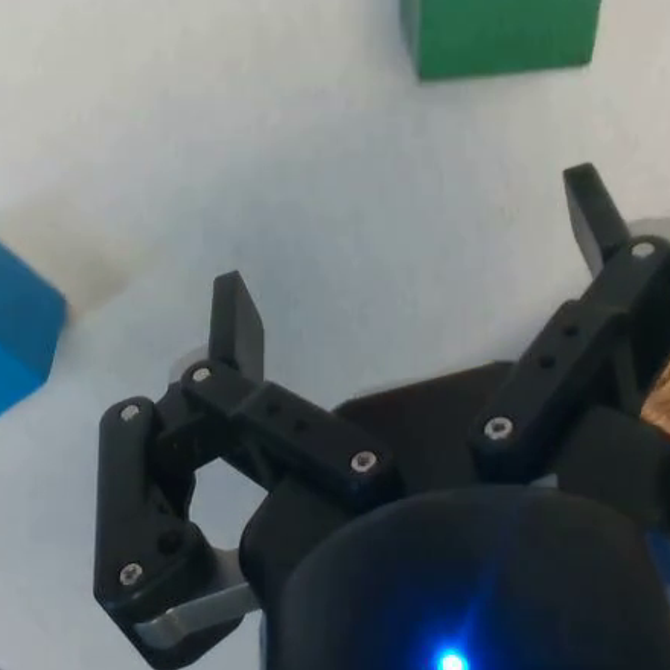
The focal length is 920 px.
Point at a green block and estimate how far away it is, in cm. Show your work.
Location: (466, 32)
Opposite edges: (407, 33), (596, 33)
Size in pixels = 596 - 407 = 189 px
Physical size ≈ 5.2 cm
Distance from the camera = focal length * physical size / size in pixels = 920 * 5.2 / 189 = 25.3 cm
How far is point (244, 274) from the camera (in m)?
0.378
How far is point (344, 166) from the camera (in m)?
0.345
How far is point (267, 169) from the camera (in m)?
0.346
